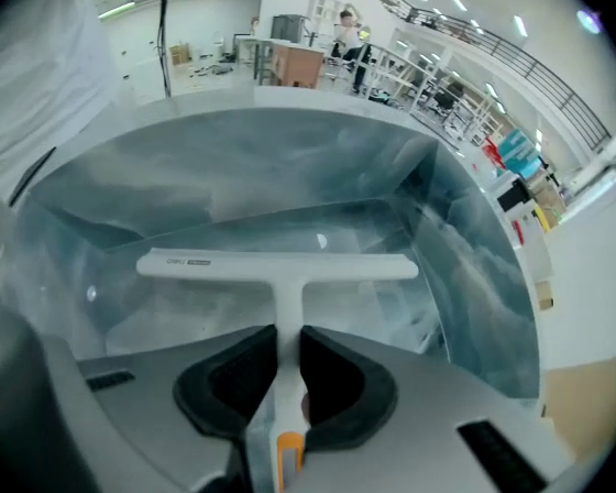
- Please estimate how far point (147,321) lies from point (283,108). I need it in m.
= 0.231
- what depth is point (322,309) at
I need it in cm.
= 16.7
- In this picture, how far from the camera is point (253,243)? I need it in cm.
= 17.7
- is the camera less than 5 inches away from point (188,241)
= no
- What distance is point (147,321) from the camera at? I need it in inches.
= 4.7
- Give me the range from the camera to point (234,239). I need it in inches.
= 6.8
